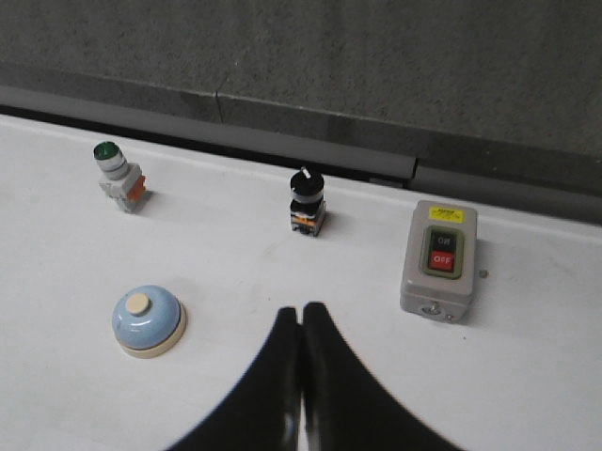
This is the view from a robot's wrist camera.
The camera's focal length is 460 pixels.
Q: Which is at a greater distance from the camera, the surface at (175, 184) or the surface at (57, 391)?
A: The surface at (175, 184)
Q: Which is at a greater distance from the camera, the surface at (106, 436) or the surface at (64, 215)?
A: The surface at (64, 215)
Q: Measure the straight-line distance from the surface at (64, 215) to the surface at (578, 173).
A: 0.536 m
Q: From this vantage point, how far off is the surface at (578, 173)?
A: 0.440 m
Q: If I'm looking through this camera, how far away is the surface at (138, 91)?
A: 0.530 m
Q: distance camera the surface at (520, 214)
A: 0.504 m
